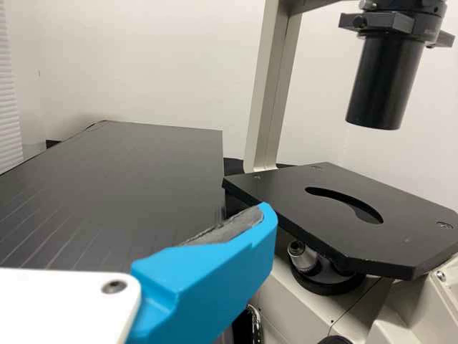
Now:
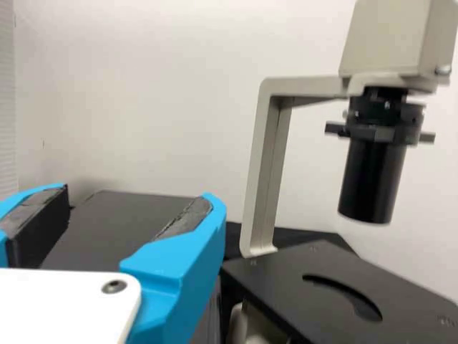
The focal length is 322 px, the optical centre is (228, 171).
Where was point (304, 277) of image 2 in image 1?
[306, 189]
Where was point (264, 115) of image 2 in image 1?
[271, 24]
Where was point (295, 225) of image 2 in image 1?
[294, 159]
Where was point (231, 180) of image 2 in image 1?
[231, 113]
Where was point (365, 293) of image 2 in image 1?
[366, 202]
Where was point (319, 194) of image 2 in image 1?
[320, 128]
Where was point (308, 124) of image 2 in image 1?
[312, 53]
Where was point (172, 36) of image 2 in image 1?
out of view
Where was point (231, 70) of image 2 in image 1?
out of view
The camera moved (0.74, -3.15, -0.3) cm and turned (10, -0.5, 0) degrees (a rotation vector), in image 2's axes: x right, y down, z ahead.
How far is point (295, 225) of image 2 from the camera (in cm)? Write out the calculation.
Same point in image 1: (294, 159)
Lens distortion: small
Without the rotation = (294, 159) rotated by (-10, 0.5, 0) degrees = (298, 216)
Disparity in y = 216 - 225 = -9 px, too small to triangulate
Depth: about 109.0 cm
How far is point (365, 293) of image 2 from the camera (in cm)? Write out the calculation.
Same point in image 1: (366, 202)
Lens distortion: small
Without the rotation = (366, 202) rotated by (-10, 0.5, 0) degrees = (374, 261)
Disparity in y = 261 - 293 = -32 px
Pixels from centre = 261 - 171 = 90 px
Depth = (focal length * move down - pixels from centre * move ahead) / disparity = (322 * (-3.15) - 90 * (-0.3)) / (-32) = (-1014.3 - (-27)) / (-32) = -987.3 / (-32) = 30.9 cm
